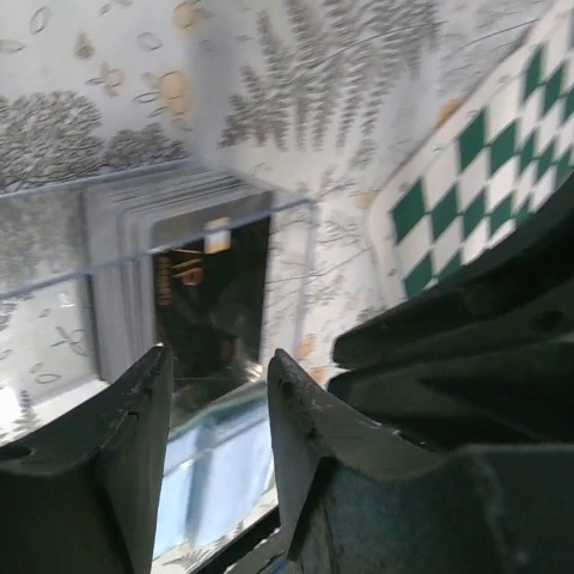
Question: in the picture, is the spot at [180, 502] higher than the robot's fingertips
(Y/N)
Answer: N.

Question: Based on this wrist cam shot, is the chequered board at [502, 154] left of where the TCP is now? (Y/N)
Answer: N.

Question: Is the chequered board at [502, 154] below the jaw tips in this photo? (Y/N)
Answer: N.

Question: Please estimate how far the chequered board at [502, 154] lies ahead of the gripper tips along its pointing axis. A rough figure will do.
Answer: 26 centimetres.

